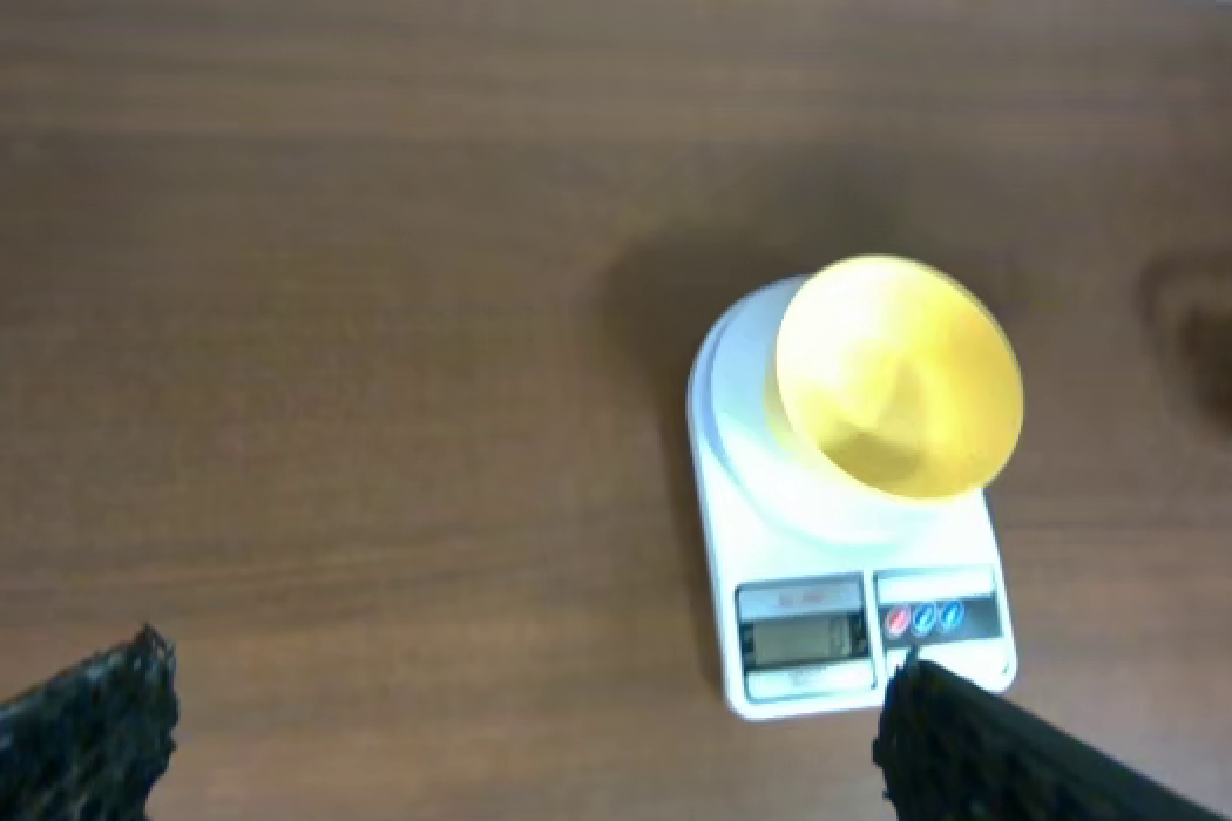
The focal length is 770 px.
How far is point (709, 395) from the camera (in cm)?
39.2
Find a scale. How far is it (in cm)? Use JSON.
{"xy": [855, 575], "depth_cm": 37.9}
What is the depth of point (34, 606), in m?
0.346
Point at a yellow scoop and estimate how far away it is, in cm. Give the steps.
Position in the image: (897, 395)
Opposite edges: (777, 337), (1022, 418)
Apparent size = √((1022 - 777)² + (418 - 337)²) = 258 px
True size ≈ 11.9 cm
Distance = focal length × true size / apparent size = 770 × 11.9 / 258 = 35.5 cm
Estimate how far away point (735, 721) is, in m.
0.372
